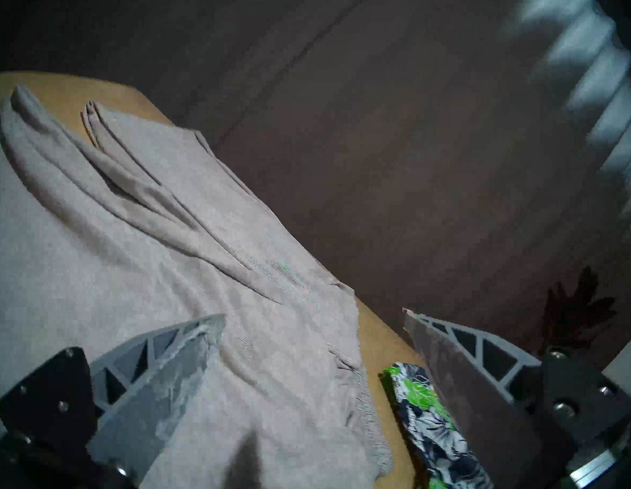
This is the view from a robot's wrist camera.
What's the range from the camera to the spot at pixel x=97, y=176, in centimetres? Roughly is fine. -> The spot at pixel x=97, y=176 sits about 20 centimetres away.
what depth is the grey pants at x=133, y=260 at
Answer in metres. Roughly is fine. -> It's roughly 0.18 metres from the lens.
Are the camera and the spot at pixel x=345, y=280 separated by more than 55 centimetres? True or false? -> True
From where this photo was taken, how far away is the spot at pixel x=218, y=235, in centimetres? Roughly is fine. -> Close to 29 centimetres.
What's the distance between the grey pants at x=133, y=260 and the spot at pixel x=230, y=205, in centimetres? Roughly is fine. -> My estimate is 23 centimetres.
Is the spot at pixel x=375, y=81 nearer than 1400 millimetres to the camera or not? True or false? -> True
